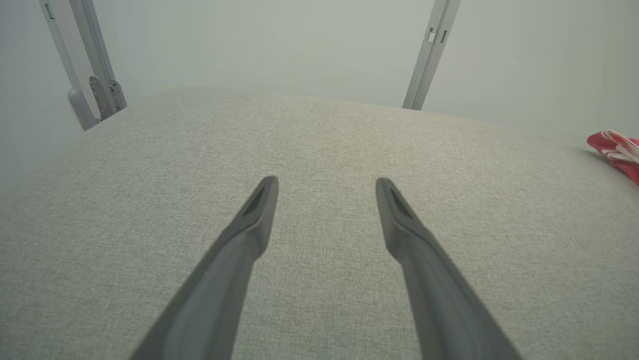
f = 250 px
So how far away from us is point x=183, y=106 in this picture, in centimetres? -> 39.6
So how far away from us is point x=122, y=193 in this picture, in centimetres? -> 23.1
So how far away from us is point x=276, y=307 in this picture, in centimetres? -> 17.5
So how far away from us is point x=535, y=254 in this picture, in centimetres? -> 22.5
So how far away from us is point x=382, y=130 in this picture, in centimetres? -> 38.2
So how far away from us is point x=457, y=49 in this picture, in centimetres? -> 72.5
